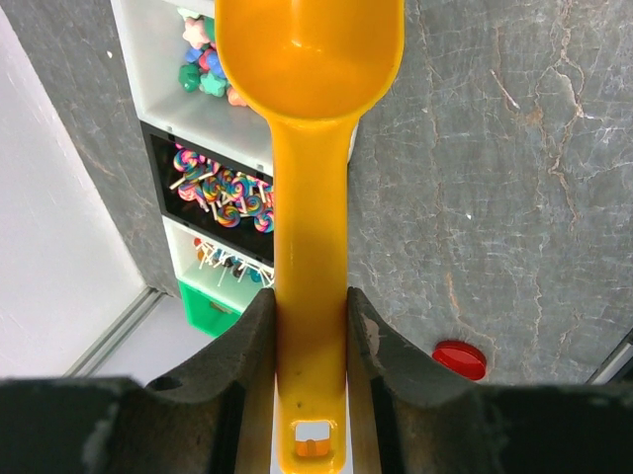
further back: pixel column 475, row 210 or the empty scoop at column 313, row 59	pixel column 475, row 210
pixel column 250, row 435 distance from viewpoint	7 cm
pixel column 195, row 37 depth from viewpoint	35 cm
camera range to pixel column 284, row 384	13 cm
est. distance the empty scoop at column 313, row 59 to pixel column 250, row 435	10 cm
